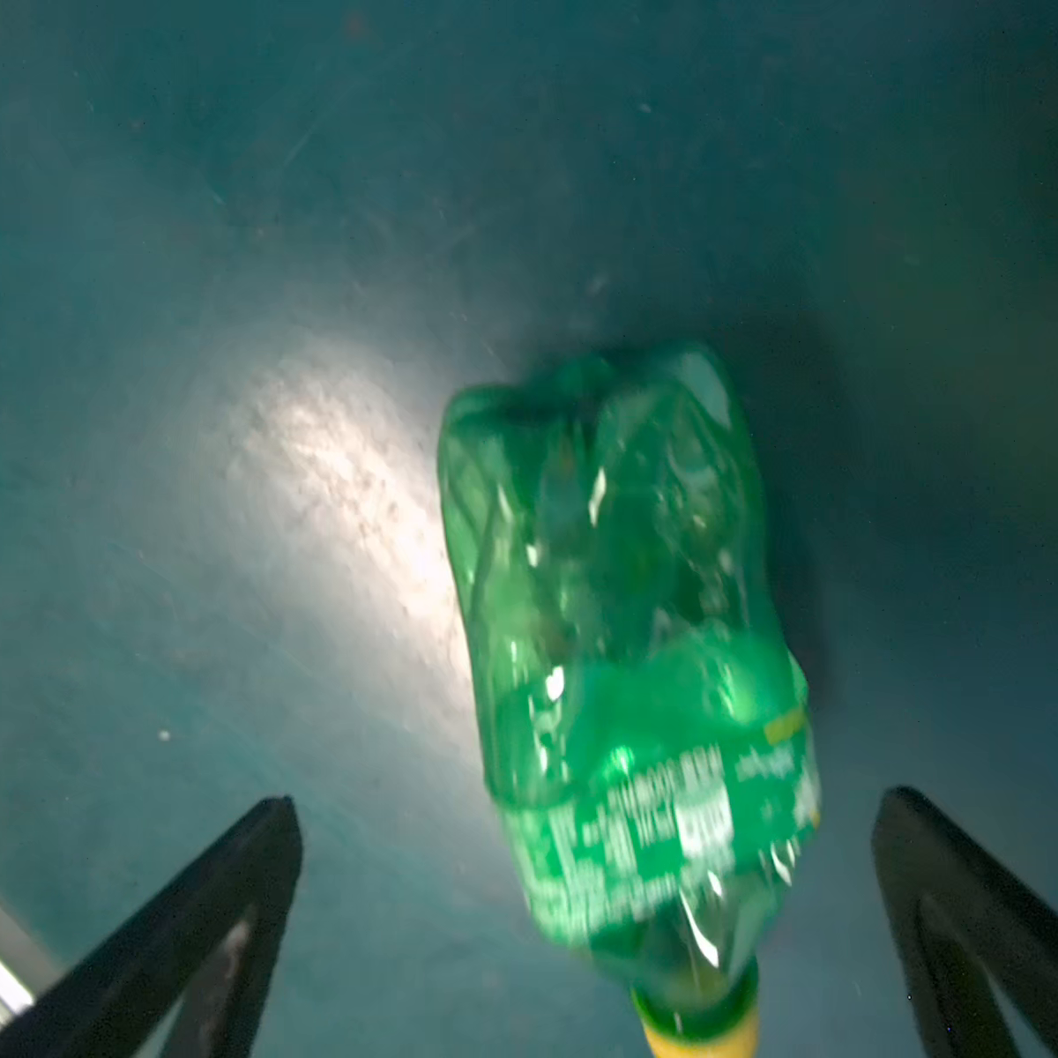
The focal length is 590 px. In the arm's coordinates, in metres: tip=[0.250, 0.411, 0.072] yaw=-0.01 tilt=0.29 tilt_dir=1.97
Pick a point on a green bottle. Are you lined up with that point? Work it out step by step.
Green bottle: pixel (639, 689)
Going straight down, the gripper lands at: (570, 776)
Offset right in the image: about 0.012 m
Offset up in the image: about 0.015 m
Image right, in the arm's axes = (cos(yaw), sin(yaw)) = (cos(-0.01), sin(-0.01)) = (1.000, -0.010)
Image up, in the arm's axes = (-sin(yaw), cos(yaw)) = (0.010, 1.000)
Move = offset right * image right + offset up * image up = 0.012 * (1.000, -0.010) + 0.015 * (0.010, 1.000) = (0.012, 0.015) m
Goal = tip + move = (0.250, 0.411) + (0.012, 0.015) = (0.262, 0.426) m
Length of the move = sqrt(0.012^2 + 0.015^2) = 0.019 m
Lined up (within 0.02 m)? 0.019 < 0.02, so yes
